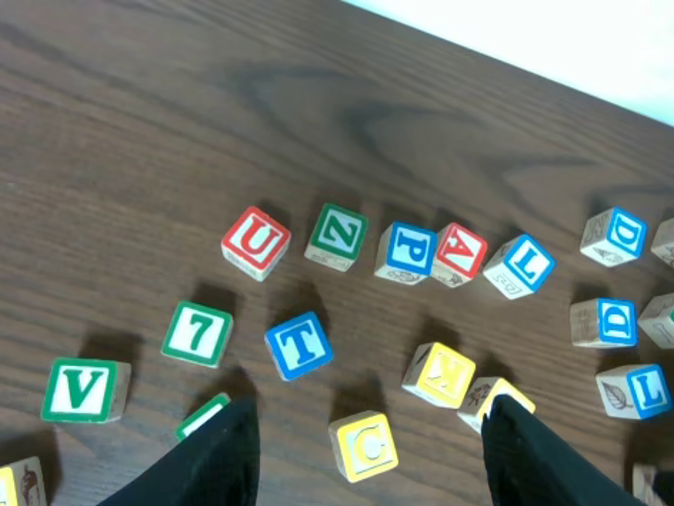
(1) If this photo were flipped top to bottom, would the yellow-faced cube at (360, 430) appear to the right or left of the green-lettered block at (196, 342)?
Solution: Right
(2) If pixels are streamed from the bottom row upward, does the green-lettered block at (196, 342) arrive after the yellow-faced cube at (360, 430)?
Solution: Yes
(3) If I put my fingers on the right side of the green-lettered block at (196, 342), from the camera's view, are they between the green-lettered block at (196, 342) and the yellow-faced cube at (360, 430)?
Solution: Yes
